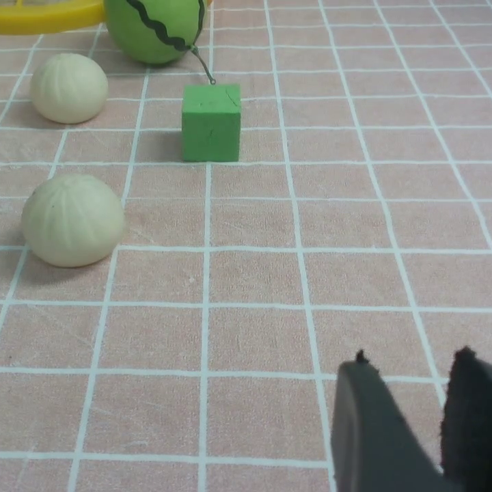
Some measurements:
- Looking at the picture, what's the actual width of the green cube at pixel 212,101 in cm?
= 3.6
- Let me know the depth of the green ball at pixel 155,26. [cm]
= 45.0
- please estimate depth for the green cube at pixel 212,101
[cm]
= 38.5
